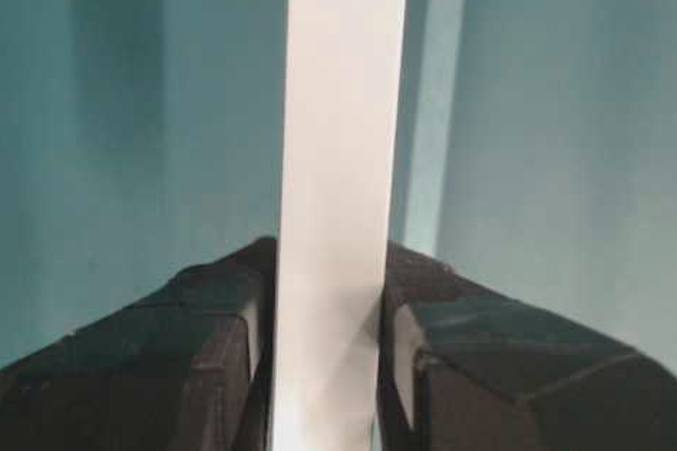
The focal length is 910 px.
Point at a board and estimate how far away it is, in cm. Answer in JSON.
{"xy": [340, 89], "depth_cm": 11.8}
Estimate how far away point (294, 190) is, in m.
0.121
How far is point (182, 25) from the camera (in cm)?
32.5
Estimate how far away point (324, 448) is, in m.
0.133
